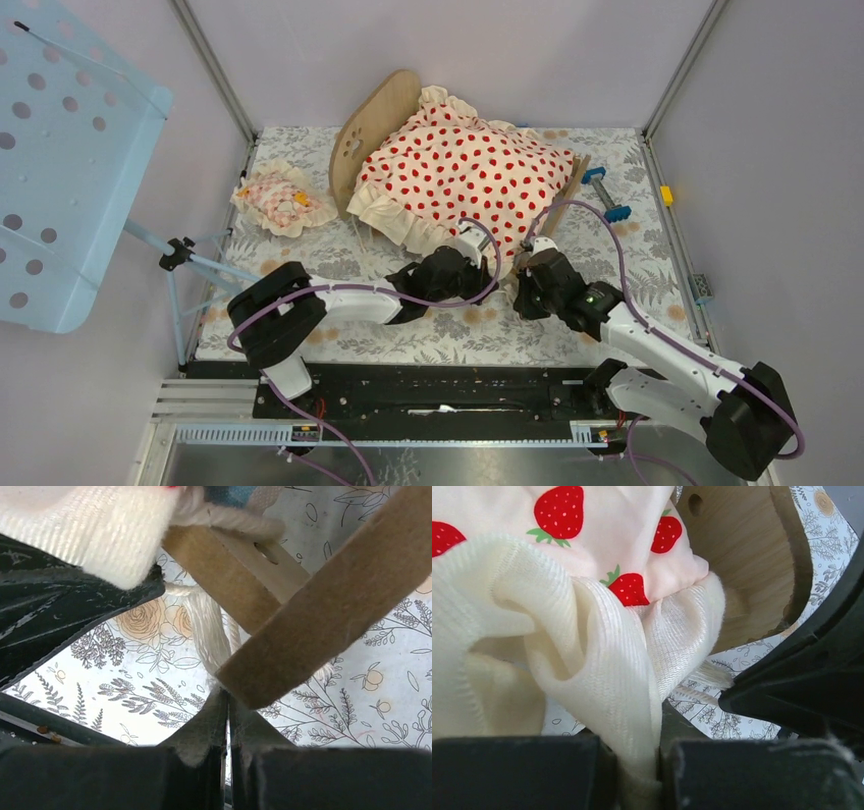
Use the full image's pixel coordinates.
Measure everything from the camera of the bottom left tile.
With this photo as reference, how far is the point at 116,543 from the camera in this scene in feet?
0.235

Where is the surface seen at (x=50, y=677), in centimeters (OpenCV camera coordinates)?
(-13.5, 2.4, 26.8)

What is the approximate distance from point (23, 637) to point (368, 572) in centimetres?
11.6

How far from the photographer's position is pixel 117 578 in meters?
0.079

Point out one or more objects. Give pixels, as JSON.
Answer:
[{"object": "pale fringe", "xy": [210, 636]}]

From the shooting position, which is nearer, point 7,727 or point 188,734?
point 188,734

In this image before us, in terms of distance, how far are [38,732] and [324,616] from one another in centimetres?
30.0

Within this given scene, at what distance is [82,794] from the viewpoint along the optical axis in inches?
1.22

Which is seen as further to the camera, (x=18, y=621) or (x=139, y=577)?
(x=18, y=621)

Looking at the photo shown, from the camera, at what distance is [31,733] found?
0.965 ft

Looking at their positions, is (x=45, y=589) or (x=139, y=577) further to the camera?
(x=45, y=589)

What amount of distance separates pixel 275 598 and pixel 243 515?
27mm

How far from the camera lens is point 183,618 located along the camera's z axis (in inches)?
8.68

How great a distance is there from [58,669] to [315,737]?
20.4 cm

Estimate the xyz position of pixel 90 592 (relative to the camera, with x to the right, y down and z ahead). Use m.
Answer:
(-0.043, -0.019, 0.113)

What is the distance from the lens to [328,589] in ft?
0.217

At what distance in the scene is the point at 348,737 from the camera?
206 millimetres

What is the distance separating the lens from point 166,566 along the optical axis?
0.707ft
